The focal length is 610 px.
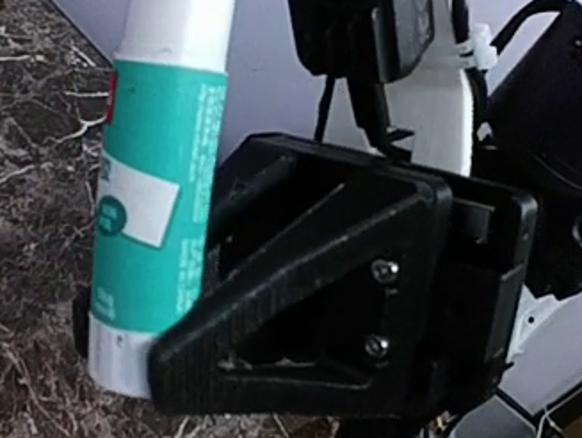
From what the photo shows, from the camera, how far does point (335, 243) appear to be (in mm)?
136

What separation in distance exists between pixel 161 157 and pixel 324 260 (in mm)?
48

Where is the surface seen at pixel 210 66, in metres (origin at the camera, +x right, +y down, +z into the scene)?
(-0.014, -0.026, 0.103)

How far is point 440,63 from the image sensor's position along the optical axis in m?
0.165

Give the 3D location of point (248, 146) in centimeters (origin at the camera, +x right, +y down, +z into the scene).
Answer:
(-1.3, -2.1, 18.2)

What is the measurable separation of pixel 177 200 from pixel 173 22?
1.20 inches

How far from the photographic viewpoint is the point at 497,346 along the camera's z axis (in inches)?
6.41

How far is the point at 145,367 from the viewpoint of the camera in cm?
11.3

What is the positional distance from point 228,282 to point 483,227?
74 millimetres

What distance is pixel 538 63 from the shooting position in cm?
20.9

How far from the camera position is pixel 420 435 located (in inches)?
23.17

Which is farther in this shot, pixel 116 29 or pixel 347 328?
pixel 116 29

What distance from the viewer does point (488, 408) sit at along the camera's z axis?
0.738 meters

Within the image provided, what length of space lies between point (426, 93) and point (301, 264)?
0.071m

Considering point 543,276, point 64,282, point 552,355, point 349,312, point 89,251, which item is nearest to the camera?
point 349,312

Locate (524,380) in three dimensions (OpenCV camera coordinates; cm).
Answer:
(31.2, 22.5, 77.3)

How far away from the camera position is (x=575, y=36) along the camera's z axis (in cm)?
19.7

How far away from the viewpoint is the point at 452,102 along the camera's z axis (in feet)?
0.556

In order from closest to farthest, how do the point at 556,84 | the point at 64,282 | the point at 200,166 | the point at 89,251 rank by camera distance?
the point at 200,166
the point at 556,84
the point at 64,282
the point at 89,251

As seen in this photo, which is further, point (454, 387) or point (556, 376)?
point (556, 376)

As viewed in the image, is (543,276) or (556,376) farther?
(556,376)

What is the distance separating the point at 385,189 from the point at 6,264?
369 mm
